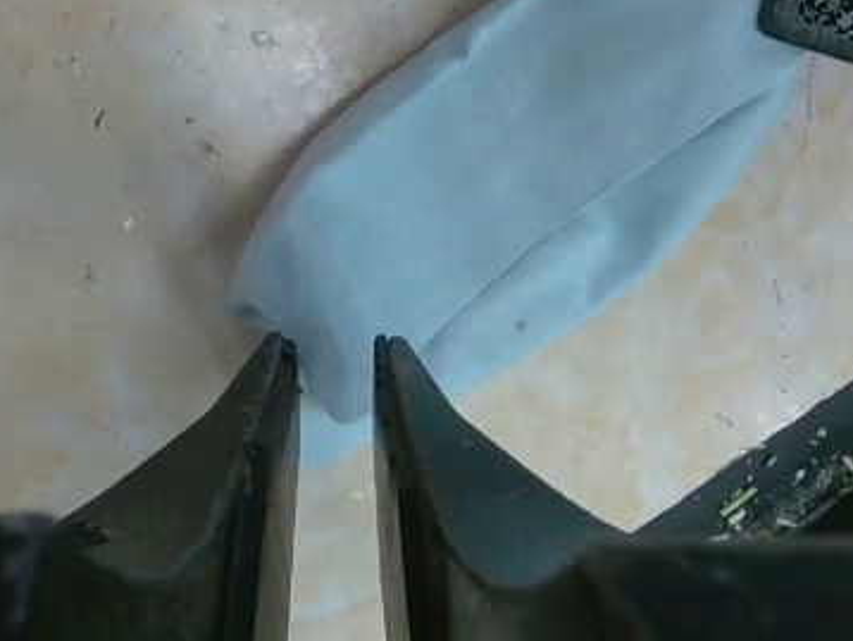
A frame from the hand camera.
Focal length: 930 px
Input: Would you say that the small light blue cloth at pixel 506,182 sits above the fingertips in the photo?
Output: yes
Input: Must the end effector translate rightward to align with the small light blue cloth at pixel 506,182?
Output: yes
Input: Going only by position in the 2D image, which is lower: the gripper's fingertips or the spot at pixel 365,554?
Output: the spot at pixel 365,554
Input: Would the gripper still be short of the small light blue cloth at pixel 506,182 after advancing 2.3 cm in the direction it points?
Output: yes
